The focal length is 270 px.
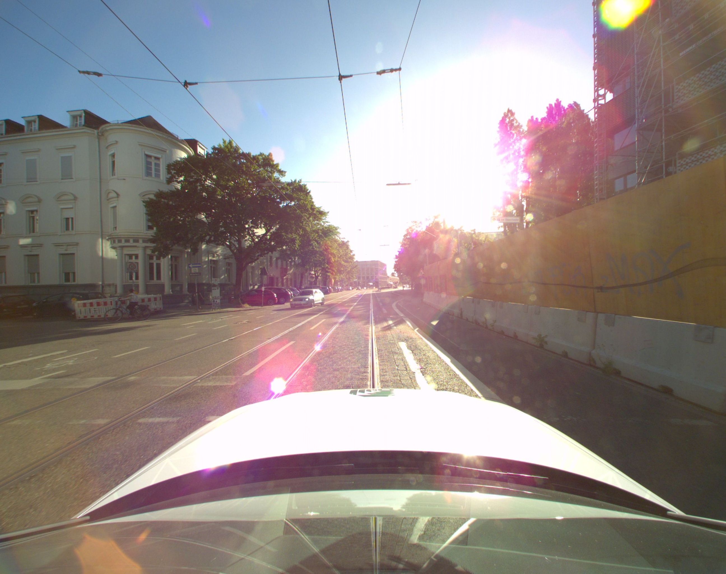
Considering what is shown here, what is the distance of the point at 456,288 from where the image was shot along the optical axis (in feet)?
45.9

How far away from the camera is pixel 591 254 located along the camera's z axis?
520cm

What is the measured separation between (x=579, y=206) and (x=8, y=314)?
28.1 metres

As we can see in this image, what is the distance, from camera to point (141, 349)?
697 cm

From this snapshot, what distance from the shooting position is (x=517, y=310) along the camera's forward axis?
7915 millimetres

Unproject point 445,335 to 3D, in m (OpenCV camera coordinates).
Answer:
(2.28, 1.46, 8.02)

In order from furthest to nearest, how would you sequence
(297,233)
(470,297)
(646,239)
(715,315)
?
1. (297,233)
2. (470,297)
3. (646,239)
4. (715,315)

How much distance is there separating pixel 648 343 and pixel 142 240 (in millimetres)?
25978

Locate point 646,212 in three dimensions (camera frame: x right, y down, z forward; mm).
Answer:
(4189, -1090, 4090)

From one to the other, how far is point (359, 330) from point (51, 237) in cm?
2596

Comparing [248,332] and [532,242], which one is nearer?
[532,242]

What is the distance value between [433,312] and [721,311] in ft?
38.1

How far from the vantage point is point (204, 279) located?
2467 centimetres

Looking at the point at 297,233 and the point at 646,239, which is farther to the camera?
the point at 297,233

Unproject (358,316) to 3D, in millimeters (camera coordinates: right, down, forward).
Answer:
(-470, 1481, 12974)

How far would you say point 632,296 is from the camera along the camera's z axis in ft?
14.6

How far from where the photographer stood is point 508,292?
8439 millimetres

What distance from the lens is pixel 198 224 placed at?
15.3 m

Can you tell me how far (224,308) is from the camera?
19.2 meters

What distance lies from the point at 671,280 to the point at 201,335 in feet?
36.2

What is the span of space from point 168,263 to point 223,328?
14536 millimetres

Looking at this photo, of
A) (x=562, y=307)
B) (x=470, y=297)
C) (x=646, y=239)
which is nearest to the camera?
(x=646, y=239)

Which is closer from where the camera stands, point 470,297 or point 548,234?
point 548,234
